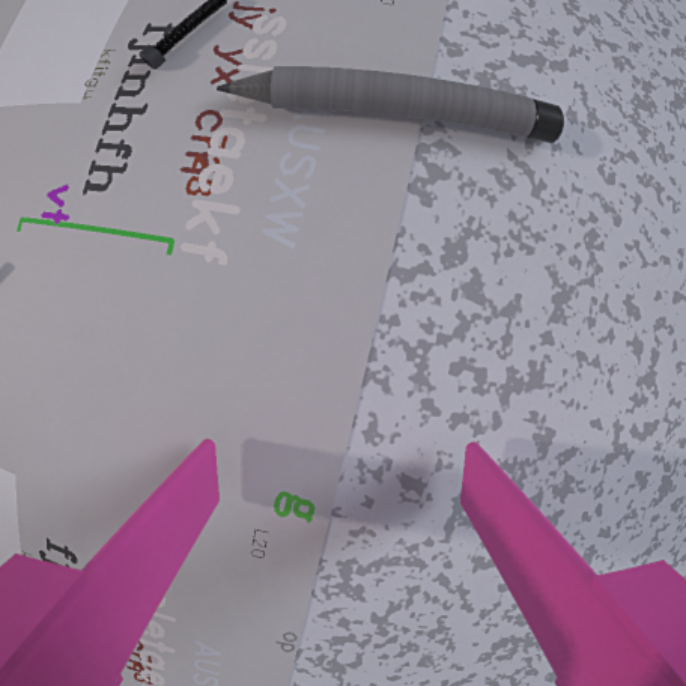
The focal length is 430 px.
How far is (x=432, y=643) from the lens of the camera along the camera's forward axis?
0.136 m

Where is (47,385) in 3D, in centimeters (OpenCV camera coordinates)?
(-10.3, 1.3, 12.5)

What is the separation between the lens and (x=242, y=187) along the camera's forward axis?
124 mm

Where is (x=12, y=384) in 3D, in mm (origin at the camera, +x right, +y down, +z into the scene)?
(-120, 13, 125)

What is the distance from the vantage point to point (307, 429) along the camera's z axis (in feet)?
0.423

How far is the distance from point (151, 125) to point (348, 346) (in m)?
0.099

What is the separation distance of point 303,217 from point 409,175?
0.036 meters

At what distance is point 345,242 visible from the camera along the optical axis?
0.126 m

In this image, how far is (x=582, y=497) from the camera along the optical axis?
0.135m

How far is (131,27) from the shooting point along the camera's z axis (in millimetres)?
118

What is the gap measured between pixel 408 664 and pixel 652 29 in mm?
297

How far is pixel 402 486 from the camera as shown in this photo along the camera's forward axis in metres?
0.132

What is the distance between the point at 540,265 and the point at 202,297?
10.7 cm

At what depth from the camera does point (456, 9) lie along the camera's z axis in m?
0.123
